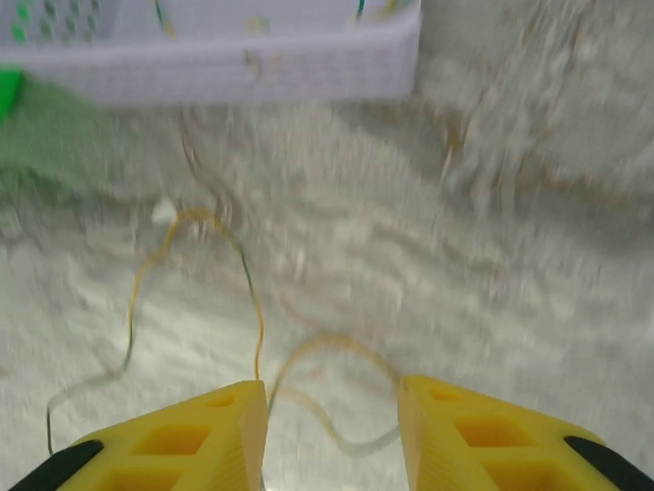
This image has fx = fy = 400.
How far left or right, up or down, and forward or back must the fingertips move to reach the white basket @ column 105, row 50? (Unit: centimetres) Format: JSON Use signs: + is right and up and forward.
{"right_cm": -11.9, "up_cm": 7.6, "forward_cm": 16.6}
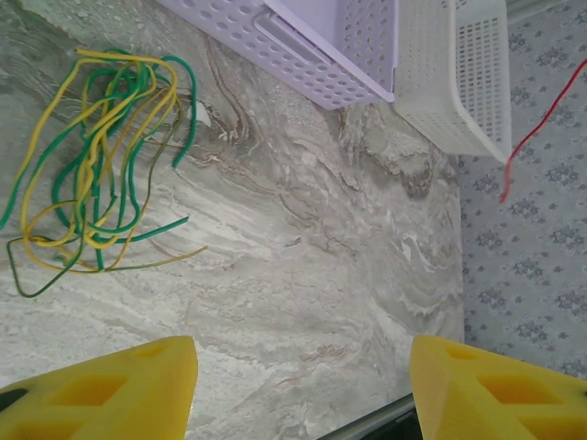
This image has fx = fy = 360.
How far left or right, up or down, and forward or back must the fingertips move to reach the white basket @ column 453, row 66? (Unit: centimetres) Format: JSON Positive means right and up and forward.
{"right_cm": 18.2, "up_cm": 5.4, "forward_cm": 40.2}
